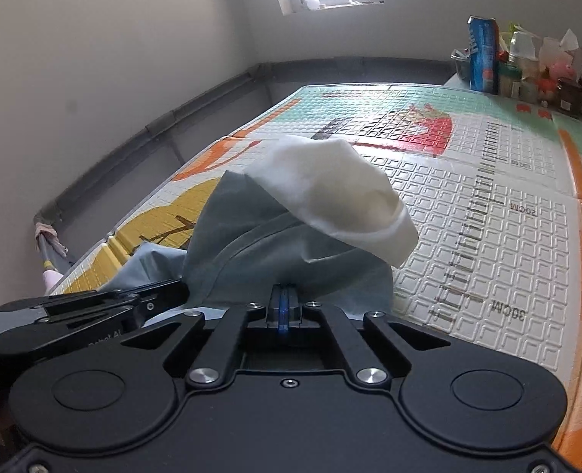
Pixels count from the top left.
Input: From the camera, how far is the surface at (134, 231)?
1: 0.360 m 2: 0.610 m 3: 1.033 m
Output: 1
Input: Looking at this photo, what's the depth of the surface at (123, 16)?
1: 0.831 m 2: 1.620 m
Output: 1
Input: From the camera's point of view, is the surface at (511, 181) or the surface at (242, 56) farther away?
1: the surface at (242, 56) 2: the surface at (511, 181)
Output: 1
Input: Give the depth of the surface at (443, 169) relative to the camera.
1: 0.264 m 2: 0.409 m 3: 0.635 m
Output: 1
Input: Based on this photo, what's the distance between the surface at (401, 31) and the surface at (511, 181)?
1: 1.708 m 2: 1.121 m
Output: 2
Input: Say whether the surface at (401, 31) is located less than 0.7 m from the camera that shot this.
1: No 2: Yes
Output: 1
Input: Looking at this photo, what's the depth of the surface at (153, 8)?
1: 0.506 m 2: 0.921 m
Output: 2
Input: Taking depth into account, what's the distance between the surface at (242, 56) and the surface at (153, 8)?
1: 0.294 m 2: 0.621 m
Output: 2
